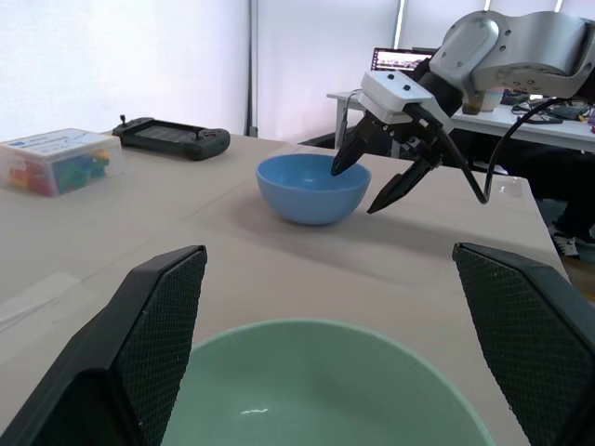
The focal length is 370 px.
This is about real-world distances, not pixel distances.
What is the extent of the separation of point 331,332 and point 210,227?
0.26 meters

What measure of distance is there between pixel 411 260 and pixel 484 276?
29.2cm

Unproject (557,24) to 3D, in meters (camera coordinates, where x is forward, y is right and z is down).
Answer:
(0.290, 0.208, -0.160)

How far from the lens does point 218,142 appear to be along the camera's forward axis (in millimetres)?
677

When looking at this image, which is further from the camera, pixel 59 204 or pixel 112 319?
pixel 59 204

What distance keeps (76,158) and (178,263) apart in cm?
52.6

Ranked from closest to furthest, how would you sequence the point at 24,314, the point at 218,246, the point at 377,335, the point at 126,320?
the point at 126,320
the point at 377,335
the point at 24,314
the point at 218,246

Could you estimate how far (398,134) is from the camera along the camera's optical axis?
0.33 metres

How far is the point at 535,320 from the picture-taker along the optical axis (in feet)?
0.22

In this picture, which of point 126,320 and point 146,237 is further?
point 146,237

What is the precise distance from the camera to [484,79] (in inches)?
12.80

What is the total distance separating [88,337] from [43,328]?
271 millimetres

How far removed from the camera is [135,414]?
0.198ft

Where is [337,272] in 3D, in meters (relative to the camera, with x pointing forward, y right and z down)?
(0.348, 0.038, 0.045)

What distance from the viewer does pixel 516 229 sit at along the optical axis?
0.45 metres

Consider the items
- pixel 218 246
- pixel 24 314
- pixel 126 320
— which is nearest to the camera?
pixel 126 320

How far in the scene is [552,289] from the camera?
6.8 cm

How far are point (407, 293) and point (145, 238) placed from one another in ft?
0.91

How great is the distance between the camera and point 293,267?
35.4 cm

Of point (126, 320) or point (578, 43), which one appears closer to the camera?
point (126, 320)

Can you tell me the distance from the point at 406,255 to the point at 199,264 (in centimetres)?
31.2

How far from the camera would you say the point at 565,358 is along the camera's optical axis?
0.06m

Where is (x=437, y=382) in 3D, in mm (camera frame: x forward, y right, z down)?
(163, 63, 70)
